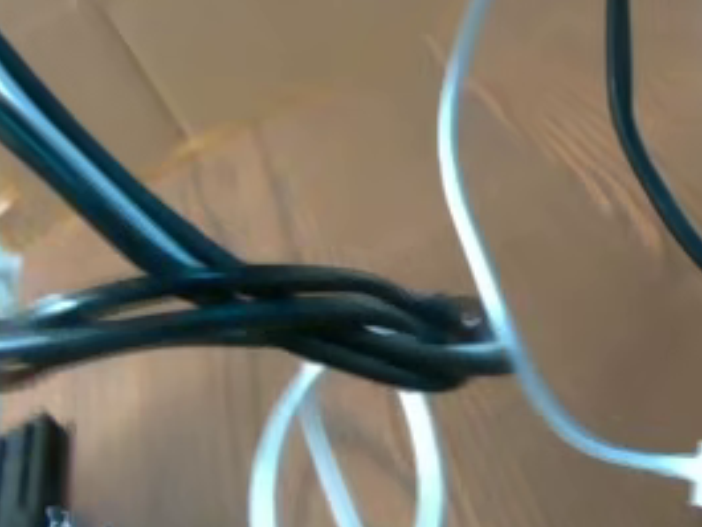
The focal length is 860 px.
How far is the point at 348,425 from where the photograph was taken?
1.605 ft

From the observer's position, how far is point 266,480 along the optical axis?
1.596ft

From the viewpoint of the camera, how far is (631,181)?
540mm

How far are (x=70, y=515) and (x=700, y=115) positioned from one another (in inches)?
18.95

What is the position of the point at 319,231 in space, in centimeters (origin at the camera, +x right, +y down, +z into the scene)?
(-2.1, -2.4, 67.8)

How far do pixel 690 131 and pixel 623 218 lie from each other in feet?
0.310

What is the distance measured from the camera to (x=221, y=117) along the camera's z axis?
0.921 metres

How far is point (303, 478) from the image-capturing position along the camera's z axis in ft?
1.556

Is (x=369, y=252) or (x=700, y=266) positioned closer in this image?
(x=700, y=266)

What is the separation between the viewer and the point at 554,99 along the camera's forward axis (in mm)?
671

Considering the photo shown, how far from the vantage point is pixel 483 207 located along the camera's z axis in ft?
1.961

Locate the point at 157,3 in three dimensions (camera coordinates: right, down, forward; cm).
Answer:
(-17.6, -24.4, 85.7)

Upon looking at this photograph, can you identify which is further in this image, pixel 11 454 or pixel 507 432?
pixel 11 454

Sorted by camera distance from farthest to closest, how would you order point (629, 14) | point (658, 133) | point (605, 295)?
point (629, 14) → point (658, 133) → point (605, 295)

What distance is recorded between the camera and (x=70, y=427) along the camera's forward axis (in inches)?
24.60

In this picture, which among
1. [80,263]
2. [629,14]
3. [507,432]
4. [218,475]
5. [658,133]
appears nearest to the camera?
[507,432]

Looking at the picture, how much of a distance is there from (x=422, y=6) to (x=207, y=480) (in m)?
0.573

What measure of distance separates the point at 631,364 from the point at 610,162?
0.192 m

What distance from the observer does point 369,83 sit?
864 millimetres

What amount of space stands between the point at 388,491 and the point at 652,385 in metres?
0.144

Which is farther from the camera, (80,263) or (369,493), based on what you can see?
(80,263)

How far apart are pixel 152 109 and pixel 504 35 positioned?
35.9cm

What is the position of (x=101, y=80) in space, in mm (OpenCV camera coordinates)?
(-234, -175, 885)
